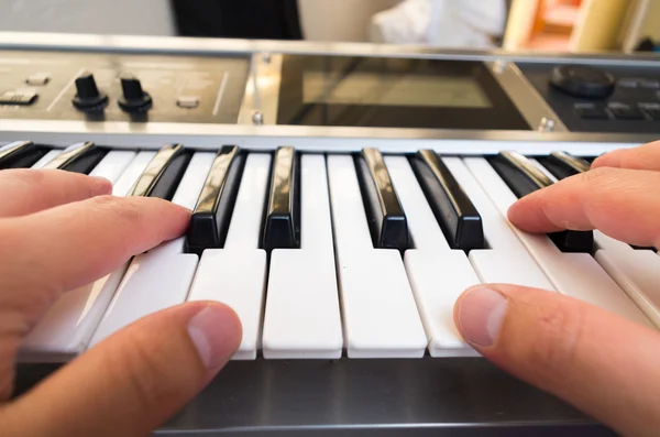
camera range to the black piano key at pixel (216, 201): 10 in
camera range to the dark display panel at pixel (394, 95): 15 in
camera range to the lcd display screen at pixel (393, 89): 15 in
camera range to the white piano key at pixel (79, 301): 8 in
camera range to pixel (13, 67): 14 in
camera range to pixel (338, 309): 9 in
